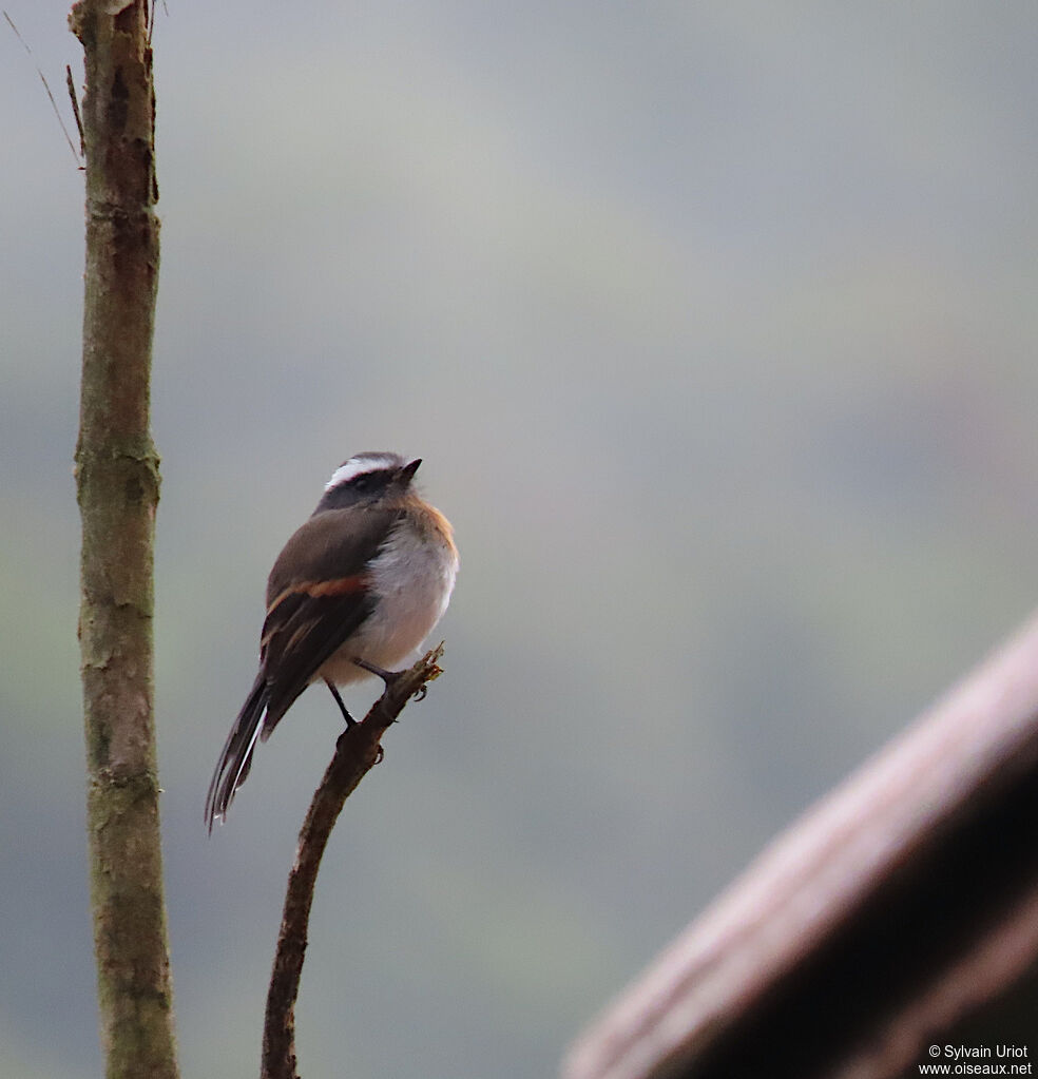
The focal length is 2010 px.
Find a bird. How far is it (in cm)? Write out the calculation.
Position in the image: (341, 600)
Edges: (205, 820), (419, 458)
Span in the image = √((419 - 205)² + (820 - 458)²) = 421 px
Physical span ≈ 11.8 cm
Distance = focal length × physical span / span in the image = 2010 × 11.8 / 421 = 56.3 cm
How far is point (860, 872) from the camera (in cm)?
27.2
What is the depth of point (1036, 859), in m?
0.28
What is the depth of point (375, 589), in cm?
56.0
